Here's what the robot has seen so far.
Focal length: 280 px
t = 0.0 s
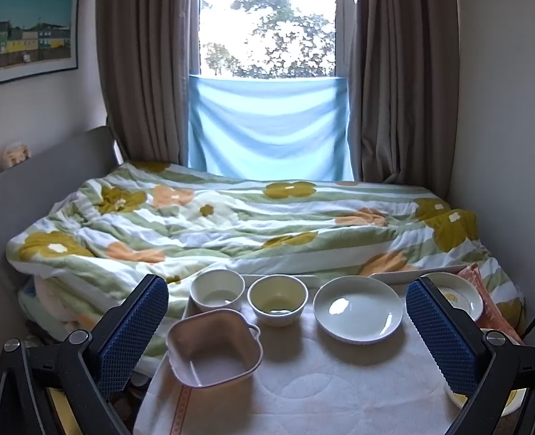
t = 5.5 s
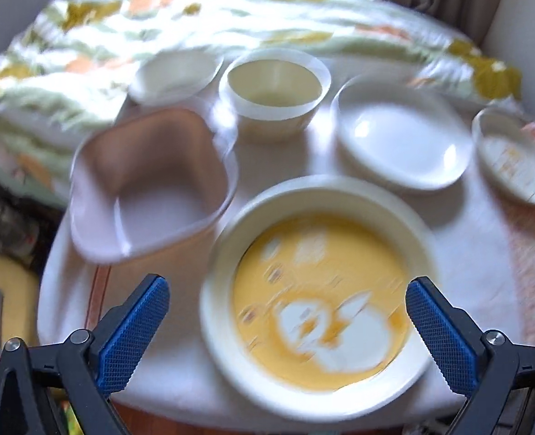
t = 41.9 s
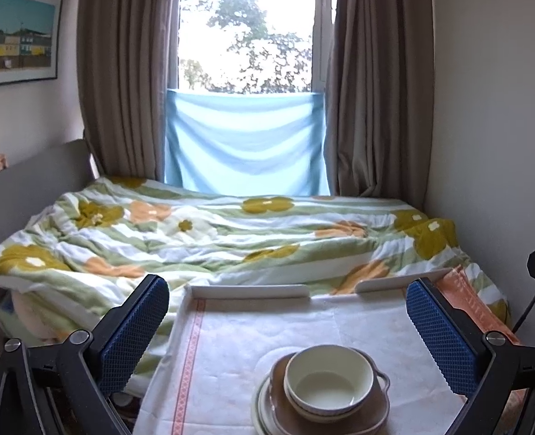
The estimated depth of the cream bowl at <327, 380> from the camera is 348 mm.
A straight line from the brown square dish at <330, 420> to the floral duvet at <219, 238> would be 952 mm long.
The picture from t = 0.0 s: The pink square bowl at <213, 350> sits 464 mm from the camera.
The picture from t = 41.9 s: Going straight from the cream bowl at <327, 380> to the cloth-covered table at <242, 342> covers 188 mm.
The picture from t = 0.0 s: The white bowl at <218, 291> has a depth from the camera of 591 mm.
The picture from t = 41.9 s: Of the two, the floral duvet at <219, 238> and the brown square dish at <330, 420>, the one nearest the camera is the brown square dish.
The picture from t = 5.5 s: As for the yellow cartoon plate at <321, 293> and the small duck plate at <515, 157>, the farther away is the small duck plate.
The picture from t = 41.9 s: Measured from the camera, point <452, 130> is 1196 mm away.
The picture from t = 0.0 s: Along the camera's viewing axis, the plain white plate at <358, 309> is 539 mm out.
